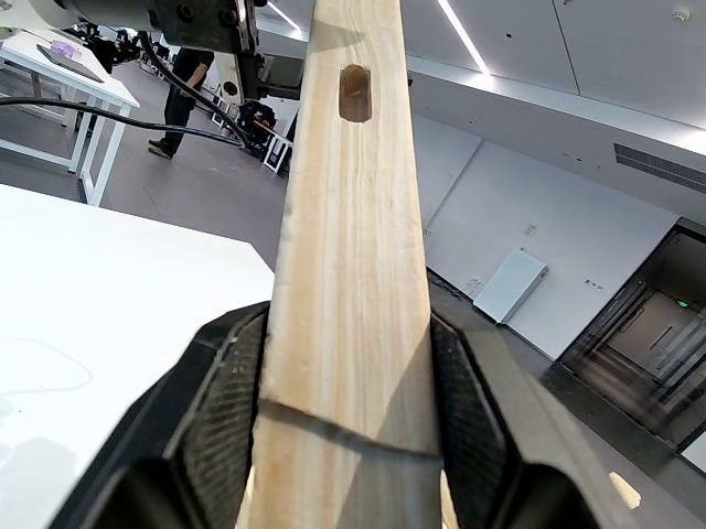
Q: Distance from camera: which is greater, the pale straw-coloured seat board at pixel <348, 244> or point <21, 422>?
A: point <21, 422>
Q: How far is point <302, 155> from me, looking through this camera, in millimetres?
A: approximately 104 mm
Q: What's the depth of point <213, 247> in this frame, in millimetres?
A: approximately 774 mm
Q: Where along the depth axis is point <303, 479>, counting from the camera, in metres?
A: approximately 0.068 m
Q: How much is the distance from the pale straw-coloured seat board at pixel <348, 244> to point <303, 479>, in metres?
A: approximately 0.057 m
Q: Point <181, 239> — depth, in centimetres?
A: approximately 72.3 cm
